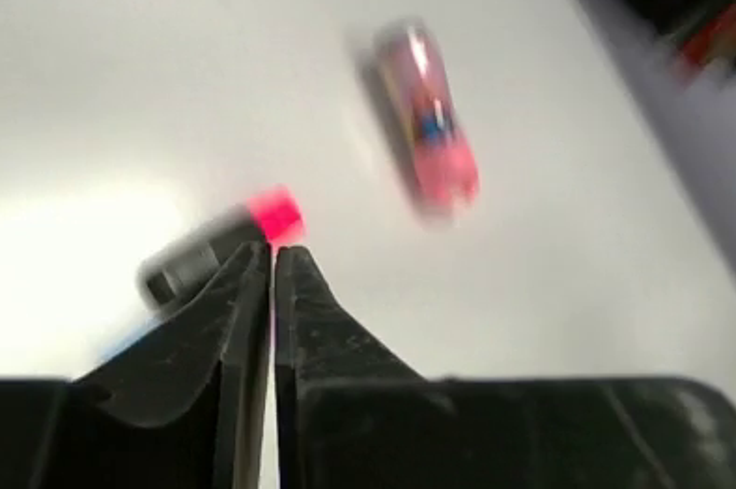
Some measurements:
> How long is the pink tube at (423, 116)?
[A] 7.9 cm
[B] 13.5 cm
B
> Teleop here, how wide is the pink tube at (423, 116) so I can set the jaws?
[A] 1.8 cm
[B] 2.7 cm
[C] 5.6 cm
[D] 3.9 cm
D
